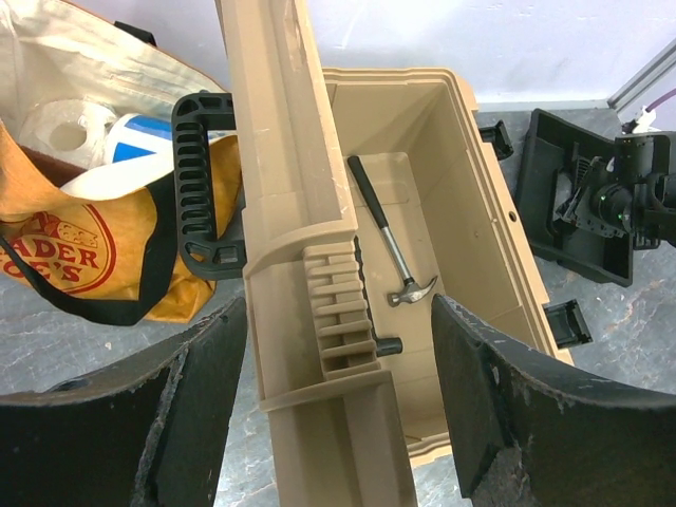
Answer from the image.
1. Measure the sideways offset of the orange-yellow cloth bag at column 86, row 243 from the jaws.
260 millimeters to the left
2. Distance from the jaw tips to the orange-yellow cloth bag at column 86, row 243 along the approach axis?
198 millimeters
